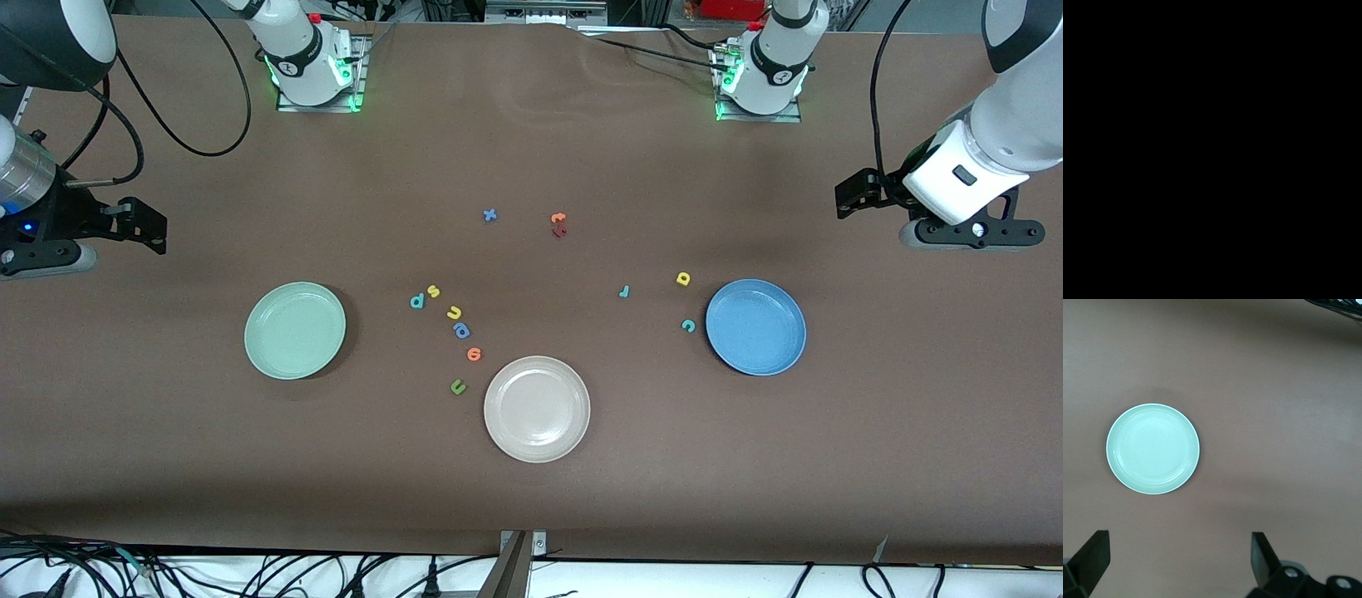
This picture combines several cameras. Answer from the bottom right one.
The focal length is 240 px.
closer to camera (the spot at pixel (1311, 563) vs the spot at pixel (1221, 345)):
the spot at pixel (1221, 345)
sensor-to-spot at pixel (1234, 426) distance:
55.9 cm
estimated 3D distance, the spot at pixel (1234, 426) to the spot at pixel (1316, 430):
20.1 cm
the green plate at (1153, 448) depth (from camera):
53.3 cm
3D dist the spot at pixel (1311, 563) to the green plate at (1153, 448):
49.9 cm
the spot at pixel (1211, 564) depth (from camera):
59.4 cm
